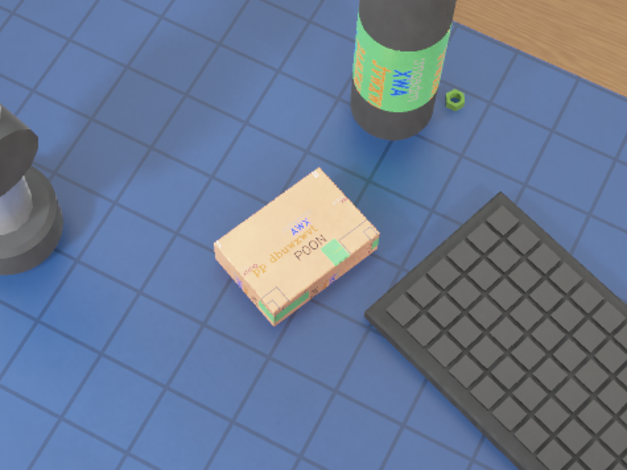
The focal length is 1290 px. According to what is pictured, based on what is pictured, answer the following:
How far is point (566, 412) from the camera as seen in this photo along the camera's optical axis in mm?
813

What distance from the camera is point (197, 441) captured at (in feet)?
2.67

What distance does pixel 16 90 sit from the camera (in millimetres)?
917

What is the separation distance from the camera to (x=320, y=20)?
94.7 cm

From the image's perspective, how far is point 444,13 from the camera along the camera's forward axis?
2.566ft

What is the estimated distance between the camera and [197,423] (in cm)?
81.9

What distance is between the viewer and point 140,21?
3.095ft

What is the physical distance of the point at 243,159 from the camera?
89.8cm

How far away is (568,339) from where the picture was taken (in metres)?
0.83

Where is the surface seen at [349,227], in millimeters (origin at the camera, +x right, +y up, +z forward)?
(24, 5, 848)
